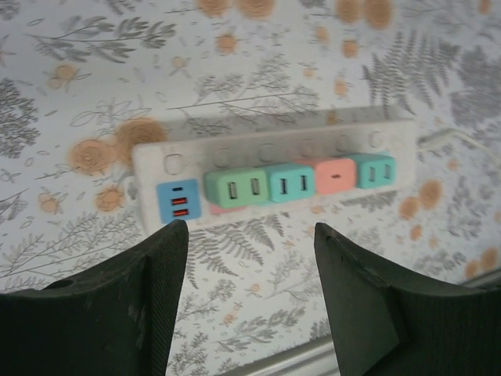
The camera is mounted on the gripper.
What is the forward (approach-axis) distance from the jaw tips to the white power strip at (258, 149)?
a) 0.054 metres
b) 0.082 metres
c) 0.187 metres
d) 0.123 metres
d
